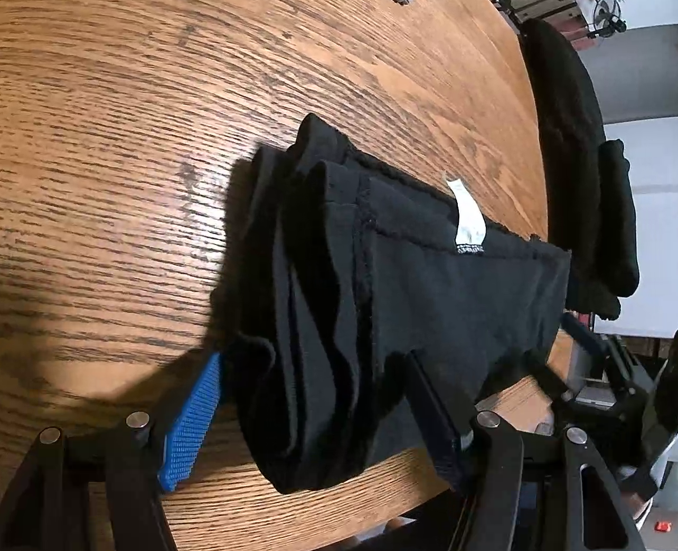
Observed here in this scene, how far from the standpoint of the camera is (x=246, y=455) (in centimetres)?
12.5

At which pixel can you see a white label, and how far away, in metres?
(467, 224), 0.172 metres

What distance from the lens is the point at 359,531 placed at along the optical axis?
0.563 feet

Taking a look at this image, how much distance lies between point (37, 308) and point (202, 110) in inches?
3.94

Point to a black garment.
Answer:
(422,288)

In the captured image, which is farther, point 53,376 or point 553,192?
point 553,192

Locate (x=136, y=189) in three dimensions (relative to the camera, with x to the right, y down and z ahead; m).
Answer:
(-0.073, -0.031, 0.098)

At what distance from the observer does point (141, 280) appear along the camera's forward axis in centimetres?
10.0

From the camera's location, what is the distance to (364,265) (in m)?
0.115

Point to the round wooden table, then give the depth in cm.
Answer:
(79,145), 8.2 cm

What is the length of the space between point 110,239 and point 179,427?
2.71 inches

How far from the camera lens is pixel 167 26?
0.096m

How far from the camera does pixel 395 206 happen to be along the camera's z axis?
12.7 centimetres

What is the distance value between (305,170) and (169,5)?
10.9cm

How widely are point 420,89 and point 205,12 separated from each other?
0.154 metres

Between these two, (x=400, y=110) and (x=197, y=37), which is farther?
(x=400, y=110)

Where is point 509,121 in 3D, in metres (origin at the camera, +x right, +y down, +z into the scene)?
(0.203, -0.177, 0.311)

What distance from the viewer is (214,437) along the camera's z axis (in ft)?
0.379

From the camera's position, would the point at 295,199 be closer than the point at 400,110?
Yes

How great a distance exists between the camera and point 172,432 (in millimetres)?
68
